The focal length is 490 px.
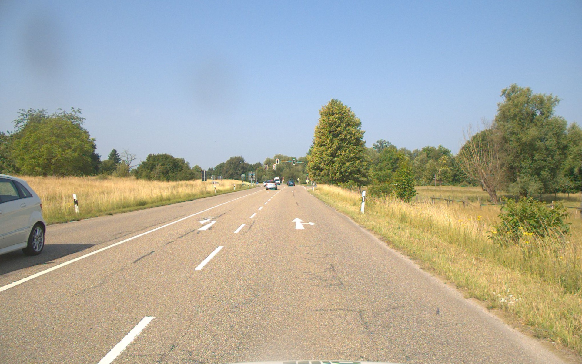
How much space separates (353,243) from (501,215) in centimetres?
360

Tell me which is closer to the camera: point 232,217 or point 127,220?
point 127,220

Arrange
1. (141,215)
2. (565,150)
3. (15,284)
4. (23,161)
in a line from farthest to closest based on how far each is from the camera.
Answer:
(565,150), (23,161), (141,215), (15,284)

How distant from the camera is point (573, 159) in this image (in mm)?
70174

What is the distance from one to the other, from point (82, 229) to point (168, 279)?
9295mm

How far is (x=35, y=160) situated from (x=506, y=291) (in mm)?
60339

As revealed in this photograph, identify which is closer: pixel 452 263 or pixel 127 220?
pixel 452 263

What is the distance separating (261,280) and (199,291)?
1147 millimetres

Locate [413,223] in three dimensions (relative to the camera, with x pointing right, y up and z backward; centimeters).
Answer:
(431, -153, -1792)

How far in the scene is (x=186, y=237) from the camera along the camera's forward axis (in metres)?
13.0

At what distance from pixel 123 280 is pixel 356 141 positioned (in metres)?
72.2

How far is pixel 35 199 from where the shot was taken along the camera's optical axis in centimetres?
990

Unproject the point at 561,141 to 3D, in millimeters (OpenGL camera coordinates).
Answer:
(38672, 5206, -71114)

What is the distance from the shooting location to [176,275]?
7805 mm

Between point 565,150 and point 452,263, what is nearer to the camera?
point 452,263

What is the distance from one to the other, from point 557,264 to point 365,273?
3.24 metres

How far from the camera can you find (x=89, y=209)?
83.4 feet

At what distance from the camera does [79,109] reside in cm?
7580

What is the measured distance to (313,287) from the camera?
7.01 metres

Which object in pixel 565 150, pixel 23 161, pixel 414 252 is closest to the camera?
pixel 414 252

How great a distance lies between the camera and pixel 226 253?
33.5ft

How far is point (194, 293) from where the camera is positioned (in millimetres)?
6699

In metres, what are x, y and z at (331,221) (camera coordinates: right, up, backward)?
(1.31, -1.48, -17.98)
